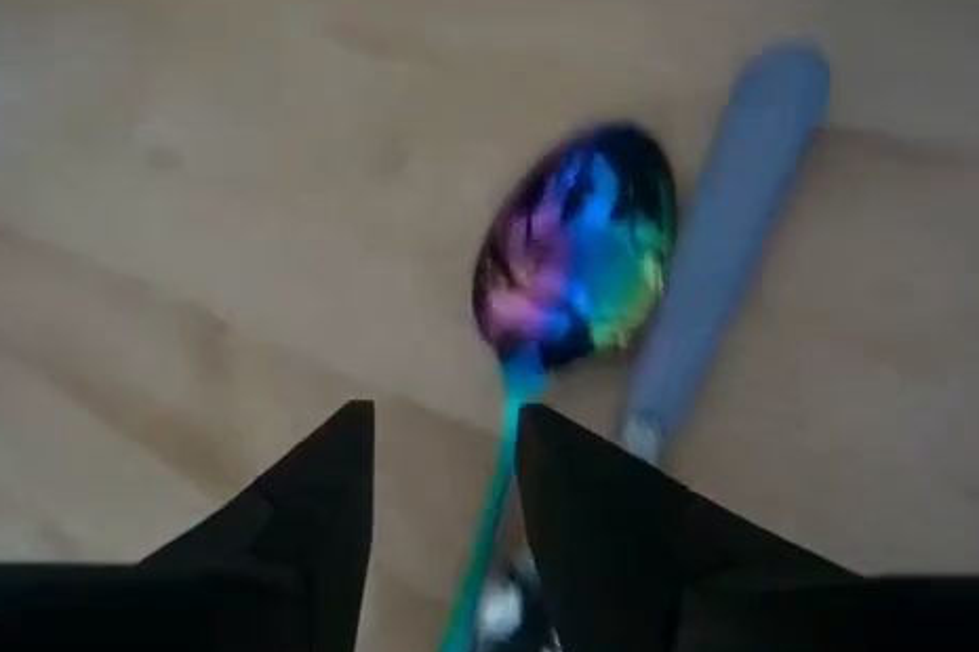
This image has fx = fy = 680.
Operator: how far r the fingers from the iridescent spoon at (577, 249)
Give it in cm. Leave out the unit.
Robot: 6.7
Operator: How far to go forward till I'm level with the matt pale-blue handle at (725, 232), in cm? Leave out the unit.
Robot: 4.5
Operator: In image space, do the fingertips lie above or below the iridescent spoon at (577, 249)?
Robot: below
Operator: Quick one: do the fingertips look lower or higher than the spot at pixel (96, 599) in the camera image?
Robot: higher
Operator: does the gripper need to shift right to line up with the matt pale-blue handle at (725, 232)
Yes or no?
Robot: yes
